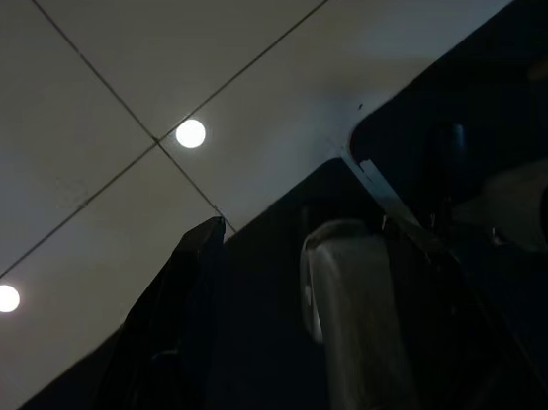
Of pixel [137, 206] and pixel [487, 300], the lower depth value goes to pixel [487, 300].
Looking through the camera, pixel [192, 219] is about 64.0 cm away.
Pixel [407, 169] sits 64.0 cm from the camera.
The photo places pixel [305, 28] at a depth of 61.0 cm.
The distance between the lens and pixel [395, 206] is 62.9 cm.
The range from the camera to pixel [356, 158] is 63.6 cm.
